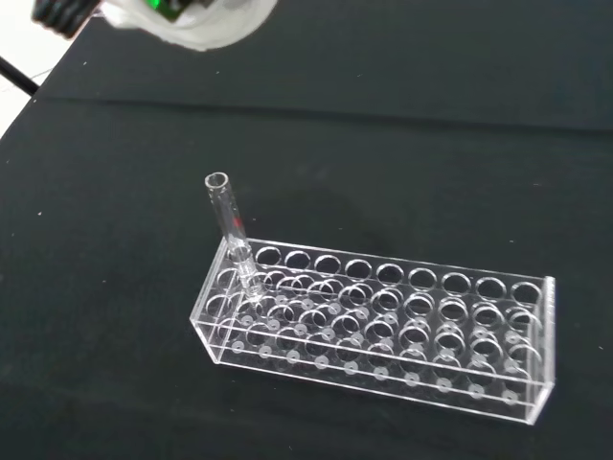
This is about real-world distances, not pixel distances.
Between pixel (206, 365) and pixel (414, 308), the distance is 178 mm.
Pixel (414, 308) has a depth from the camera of 487 mm.
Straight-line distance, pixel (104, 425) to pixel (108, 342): 73 mm.
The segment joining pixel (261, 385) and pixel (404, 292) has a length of 139 mm.
